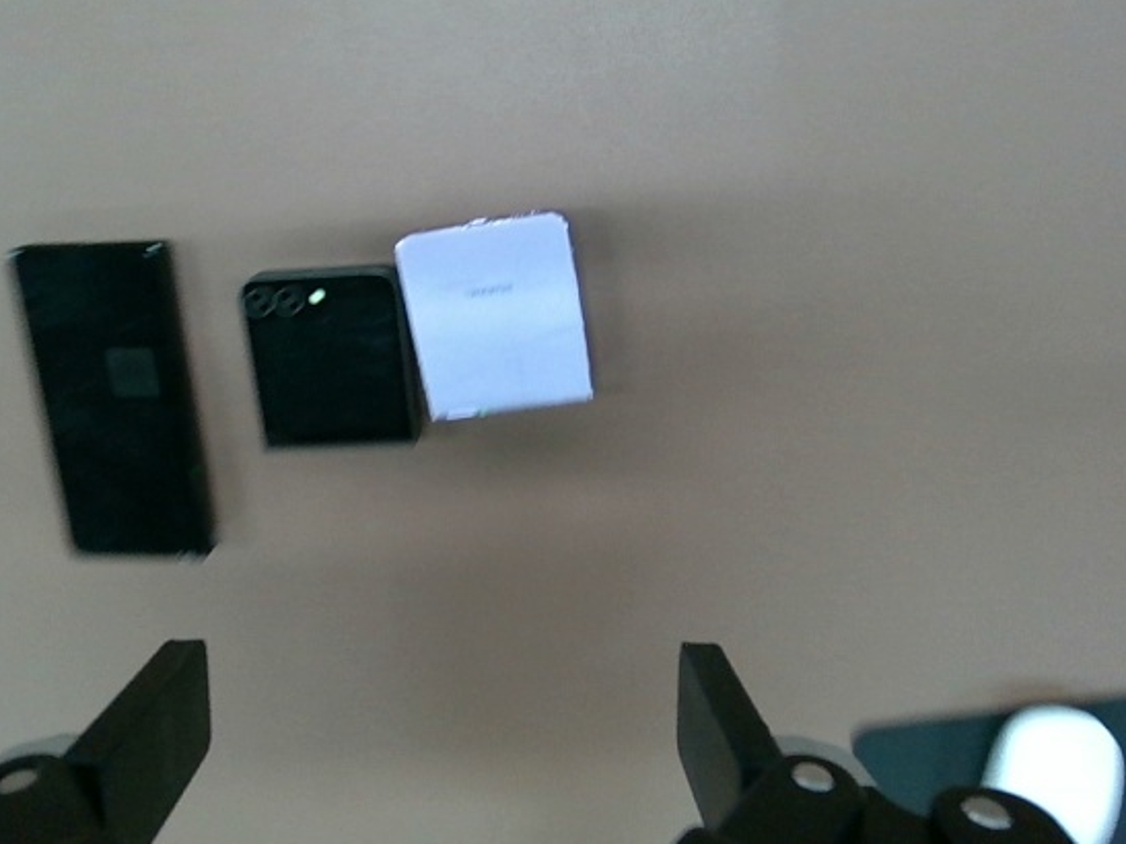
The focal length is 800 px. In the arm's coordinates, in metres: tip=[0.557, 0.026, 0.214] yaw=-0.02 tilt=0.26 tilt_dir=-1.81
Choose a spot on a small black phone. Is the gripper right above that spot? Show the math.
Small black phone: pixel (330, 340)
Where the gripper would land: (495, 347)
Gap right in the picture ≈ -0.074 m
Gap up in the picture ≈ 0.003 m
Picture right, in the arm's axes = (cos(yaw), sin(yaw)) = (cos(-0.02), sin(-0.02)) = (1.000, -0.020)
Picture up, in the arm's axes = (-sin(yaw), cos(yaw)) = (0.020, 1.000)
Move = gap right × picture right + gap up × picture up = -0.074 × (1.000, -0.020) + 0.003 × (0.020, 1.000) = (-0.074, 0.004) m
New position = tip + move = (0.557, 0.026) + (-0.074, 0.004) = (0.483, 0.030) m
Distance to move = √((-0.074)² + 0.004²) = 0.074 m
Lined up (within 0.02 m)? 0.074 ≥ 0.02, so no
